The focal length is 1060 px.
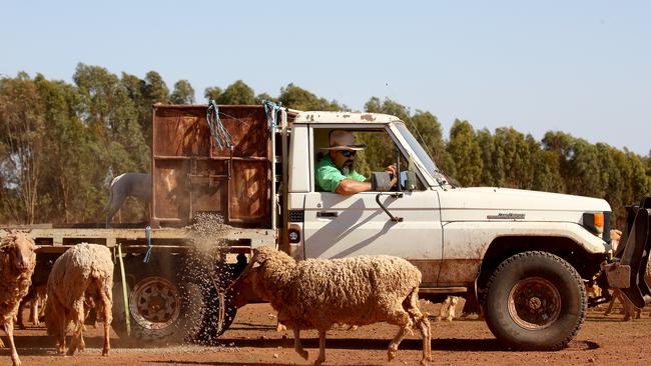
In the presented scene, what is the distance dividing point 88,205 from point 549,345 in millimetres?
20136

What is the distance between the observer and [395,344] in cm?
1084

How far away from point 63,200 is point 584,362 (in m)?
21.5

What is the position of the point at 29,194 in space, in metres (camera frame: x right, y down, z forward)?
(-8.20, 0.32, 29.27)

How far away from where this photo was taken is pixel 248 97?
1391 inches

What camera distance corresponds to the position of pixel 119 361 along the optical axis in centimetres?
1118

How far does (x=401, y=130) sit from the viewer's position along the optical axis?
484 inches

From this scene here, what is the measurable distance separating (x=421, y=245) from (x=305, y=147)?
173cm

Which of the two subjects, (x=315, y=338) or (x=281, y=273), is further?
(x=315, y=338)

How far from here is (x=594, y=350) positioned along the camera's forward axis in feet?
40.2

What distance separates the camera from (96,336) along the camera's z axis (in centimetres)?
1468

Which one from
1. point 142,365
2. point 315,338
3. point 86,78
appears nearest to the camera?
point 142,365

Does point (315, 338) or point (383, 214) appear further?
point (315, 338)

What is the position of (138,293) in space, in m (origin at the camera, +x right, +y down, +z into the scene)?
(-2.18, 1.29, 12.34)

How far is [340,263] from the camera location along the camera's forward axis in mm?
10984

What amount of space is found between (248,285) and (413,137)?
2601mm

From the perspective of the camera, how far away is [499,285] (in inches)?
472

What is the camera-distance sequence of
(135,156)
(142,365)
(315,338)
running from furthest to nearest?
1. (135,156)
2. (315,338)
3. (142,365)

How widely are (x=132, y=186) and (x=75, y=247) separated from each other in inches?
64.0

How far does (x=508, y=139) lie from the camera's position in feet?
136

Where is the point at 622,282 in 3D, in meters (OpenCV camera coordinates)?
(3.36, 1.13, 11.94)

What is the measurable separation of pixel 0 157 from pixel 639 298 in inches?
891

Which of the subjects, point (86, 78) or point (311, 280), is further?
point (86, 78)
